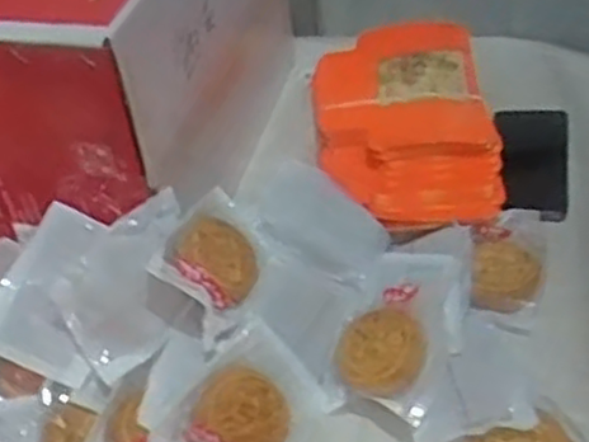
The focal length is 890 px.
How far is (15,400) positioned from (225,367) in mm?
161

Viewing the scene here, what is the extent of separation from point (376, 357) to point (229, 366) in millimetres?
110

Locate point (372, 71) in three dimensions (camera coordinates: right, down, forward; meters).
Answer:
(0.082, -0.157, 0.930)

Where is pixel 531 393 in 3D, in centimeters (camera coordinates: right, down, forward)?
(17.5, 12.7, 64.8)

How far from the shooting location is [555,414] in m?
0.631

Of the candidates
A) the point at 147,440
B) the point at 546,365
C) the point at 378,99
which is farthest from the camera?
the point at 378,99

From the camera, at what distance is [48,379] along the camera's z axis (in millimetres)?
657

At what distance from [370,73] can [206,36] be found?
0.227 metres

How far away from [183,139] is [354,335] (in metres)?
0.226

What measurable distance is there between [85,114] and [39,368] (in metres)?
0.188

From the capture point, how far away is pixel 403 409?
63.5 centimetres

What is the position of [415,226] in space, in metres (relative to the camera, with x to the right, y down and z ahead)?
(0.109, 0.005, 0.793)

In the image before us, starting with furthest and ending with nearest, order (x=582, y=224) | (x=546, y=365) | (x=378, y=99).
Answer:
(x=378, y=99), (x=582, y=224), (x=546, y=365)

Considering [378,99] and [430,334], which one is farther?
[378,99]

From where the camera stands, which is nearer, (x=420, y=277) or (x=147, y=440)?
(x=147, y=440)

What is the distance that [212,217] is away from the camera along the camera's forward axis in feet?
2.355

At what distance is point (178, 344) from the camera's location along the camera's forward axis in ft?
2.165

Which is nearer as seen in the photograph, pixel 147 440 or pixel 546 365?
pixel 147 440

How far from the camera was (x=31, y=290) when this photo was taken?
0.652m

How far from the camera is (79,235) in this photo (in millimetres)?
692

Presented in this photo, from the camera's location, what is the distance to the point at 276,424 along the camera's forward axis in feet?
2.083

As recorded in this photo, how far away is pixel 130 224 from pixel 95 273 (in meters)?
0.053

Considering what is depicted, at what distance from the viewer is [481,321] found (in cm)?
69.4
